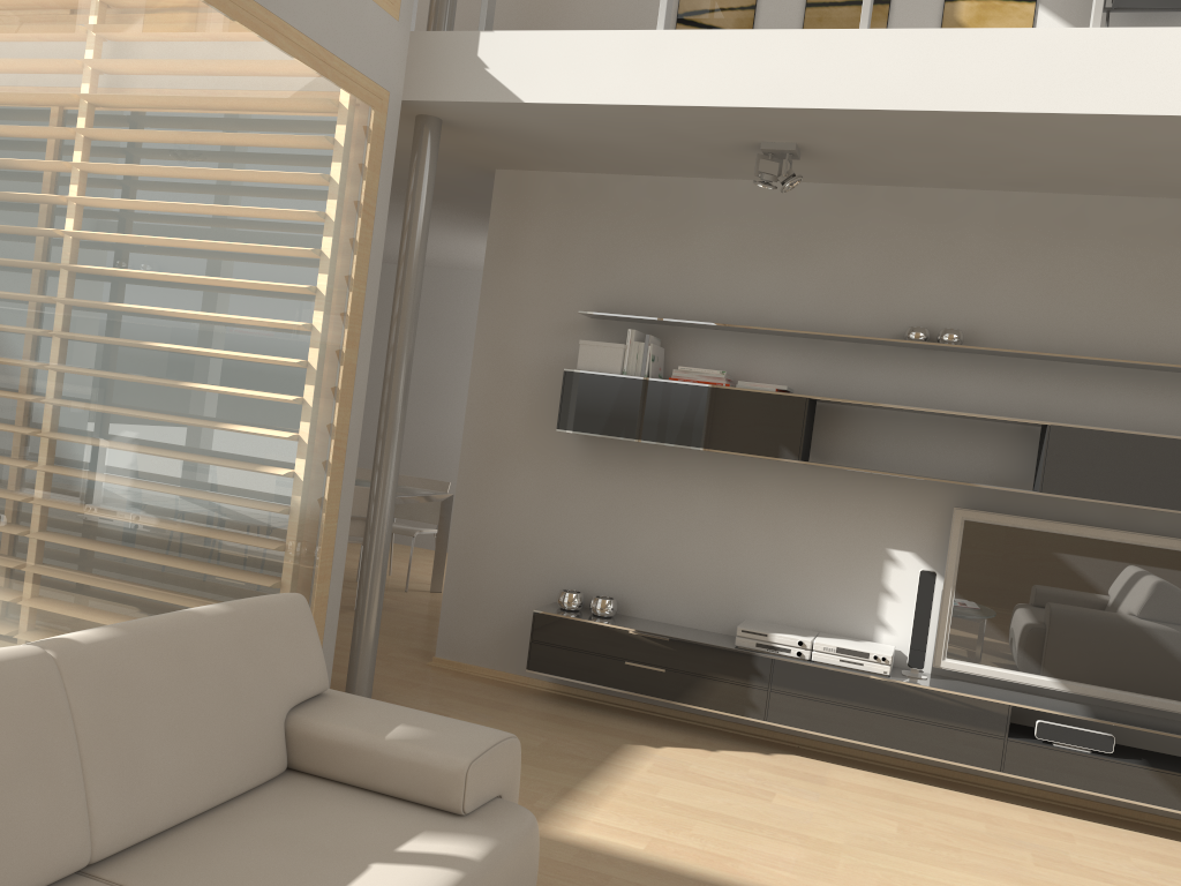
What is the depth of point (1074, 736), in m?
4.271
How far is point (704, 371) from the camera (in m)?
4.939
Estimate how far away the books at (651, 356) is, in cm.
504.7
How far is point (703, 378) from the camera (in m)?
4.934
